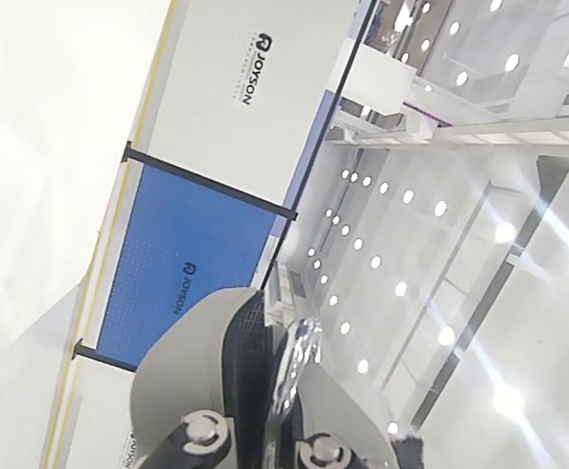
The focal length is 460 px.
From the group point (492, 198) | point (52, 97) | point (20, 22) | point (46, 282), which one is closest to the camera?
point (20, 22)

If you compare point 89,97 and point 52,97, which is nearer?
point 52,97

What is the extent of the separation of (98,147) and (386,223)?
1125.0 centimetres

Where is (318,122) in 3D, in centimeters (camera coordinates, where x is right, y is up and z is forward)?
(20.9, 67.3, 303.9)

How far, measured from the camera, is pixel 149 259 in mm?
3181

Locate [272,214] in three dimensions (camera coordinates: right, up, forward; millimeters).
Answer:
(-79, 123, 3142)

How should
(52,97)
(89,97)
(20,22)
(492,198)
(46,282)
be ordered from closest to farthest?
(20,22)
(52,97)
(89,97)
(46,282)
(492,198)

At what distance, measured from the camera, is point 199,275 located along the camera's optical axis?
3.214 m

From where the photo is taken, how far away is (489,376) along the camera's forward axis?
8218 mm

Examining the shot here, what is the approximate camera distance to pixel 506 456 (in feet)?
24.248

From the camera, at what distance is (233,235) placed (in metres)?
3.171

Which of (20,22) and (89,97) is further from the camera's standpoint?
(89,97)

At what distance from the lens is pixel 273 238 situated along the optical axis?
10.413 feet

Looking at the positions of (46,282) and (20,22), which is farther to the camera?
(46,282)

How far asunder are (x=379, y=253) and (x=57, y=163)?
11.145 m

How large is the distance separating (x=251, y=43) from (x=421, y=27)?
439.80 inches

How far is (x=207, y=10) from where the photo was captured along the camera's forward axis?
2.913m

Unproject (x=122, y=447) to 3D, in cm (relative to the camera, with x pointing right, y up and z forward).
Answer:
(-135.7, -174.0, 350.6)

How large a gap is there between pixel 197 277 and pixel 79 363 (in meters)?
1.177

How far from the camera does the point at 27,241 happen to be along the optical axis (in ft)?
1.264

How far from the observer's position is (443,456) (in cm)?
831.5

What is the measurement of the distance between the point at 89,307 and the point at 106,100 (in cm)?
310.5

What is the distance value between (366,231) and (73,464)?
943.5 centimetres
